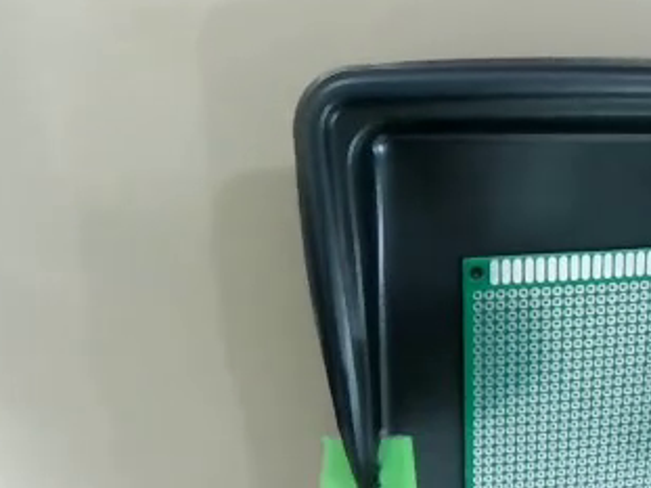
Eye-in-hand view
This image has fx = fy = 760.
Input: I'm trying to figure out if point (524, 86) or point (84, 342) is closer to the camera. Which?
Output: point (524, 86)
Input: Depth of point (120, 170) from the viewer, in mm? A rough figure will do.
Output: 157mm
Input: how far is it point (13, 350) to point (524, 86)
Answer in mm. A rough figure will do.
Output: 129mm
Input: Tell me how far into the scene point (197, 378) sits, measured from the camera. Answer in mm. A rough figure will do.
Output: 168mm
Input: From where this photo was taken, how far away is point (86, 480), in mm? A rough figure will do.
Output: 177mm
